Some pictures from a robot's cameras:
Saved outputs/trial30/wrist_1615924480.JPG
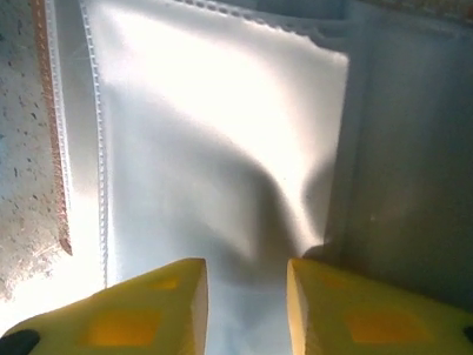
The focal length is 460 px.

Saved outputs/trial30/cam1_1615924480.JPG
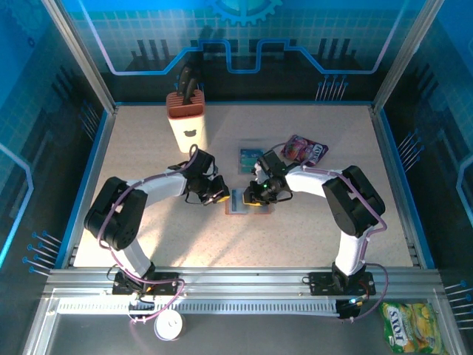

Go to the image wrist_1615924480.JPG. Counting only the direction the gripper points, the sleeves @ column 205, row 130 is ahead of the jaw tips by 1.5 cm.
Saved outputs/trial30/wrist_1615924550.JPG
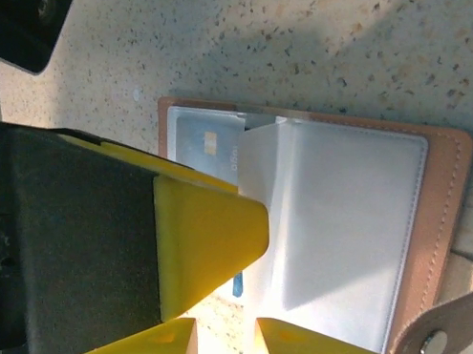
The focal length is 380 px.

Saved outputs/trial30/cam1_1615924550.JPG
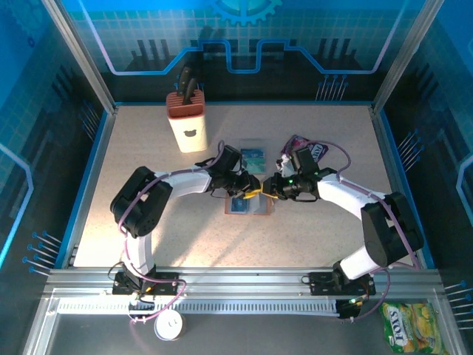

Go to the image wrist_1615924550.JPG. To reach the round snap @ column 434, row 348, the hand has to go right.
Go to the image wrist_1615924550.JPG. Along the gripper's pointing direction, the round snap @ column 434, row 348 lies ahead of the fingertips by 0.8 cm.
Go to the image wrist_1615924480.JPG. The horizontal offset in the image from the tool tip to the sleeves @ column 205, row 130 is 0.9 cm to the left.
